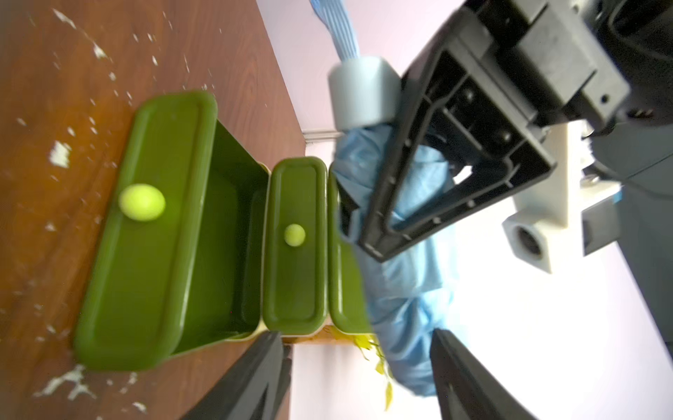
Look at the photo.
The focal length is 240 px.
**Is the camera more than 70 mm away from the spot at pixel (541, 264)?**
Yes

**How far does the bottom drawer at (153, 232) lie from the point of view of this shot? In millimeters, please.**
About 171 mm

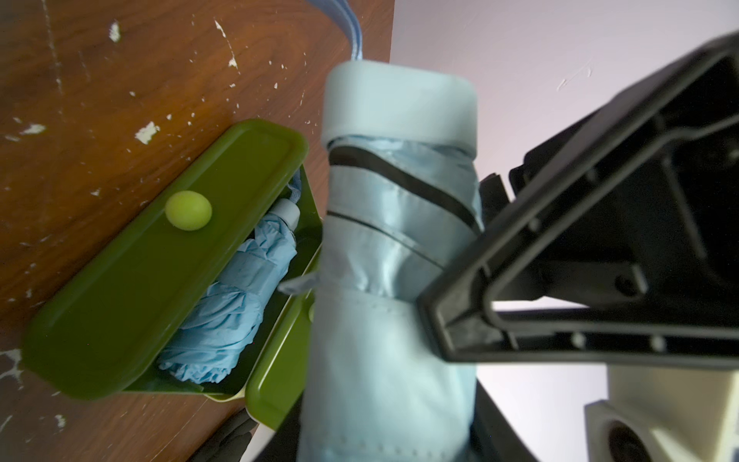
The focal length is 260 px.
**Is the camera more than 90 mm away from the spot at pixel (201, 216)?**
Yes

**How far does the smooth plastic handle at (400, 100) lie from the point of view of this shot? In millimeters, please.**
About 68 mm

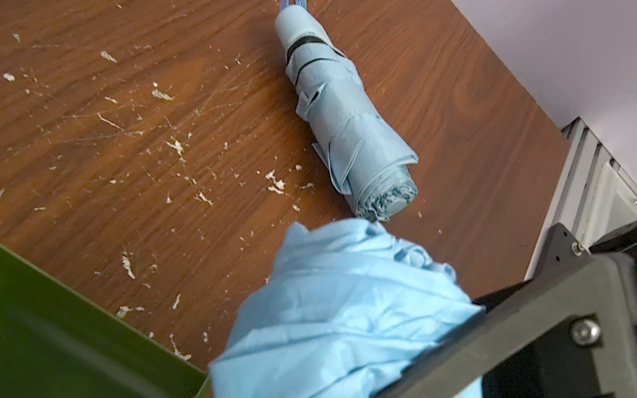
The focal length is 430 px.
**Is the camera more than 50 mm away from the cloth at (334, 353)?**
Yes

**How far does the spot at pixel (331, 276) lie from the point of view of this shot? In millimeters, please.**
About 105 mm

